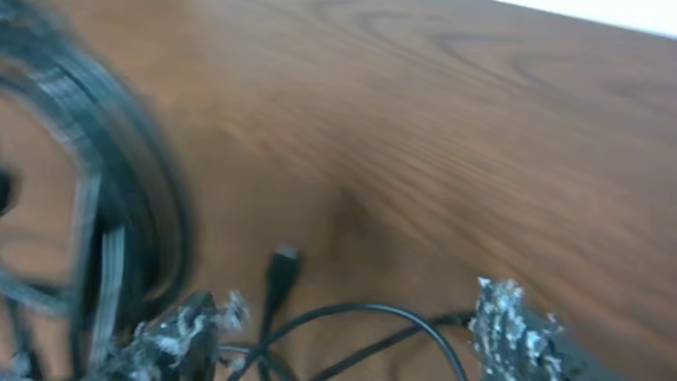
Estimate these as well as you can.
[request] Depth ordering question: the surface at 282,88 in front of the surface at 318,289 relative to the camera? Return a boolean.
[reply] false
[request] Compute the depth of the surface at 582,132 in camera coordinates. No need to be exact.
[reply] about 41 cm
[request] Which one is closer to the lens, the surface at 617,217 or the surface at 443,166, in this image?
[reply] the surface at 617,217
